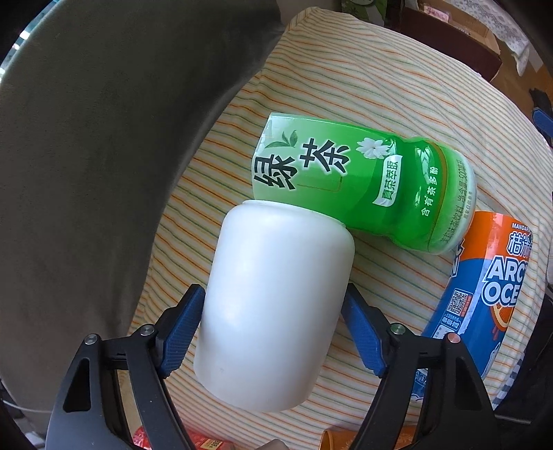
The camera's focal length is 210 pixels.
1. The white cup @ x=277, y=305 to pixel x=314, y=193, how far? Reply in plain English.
The distance of the white cup @ x=277, y=305 from pixel x=314, y=193 is about 0.041 m.
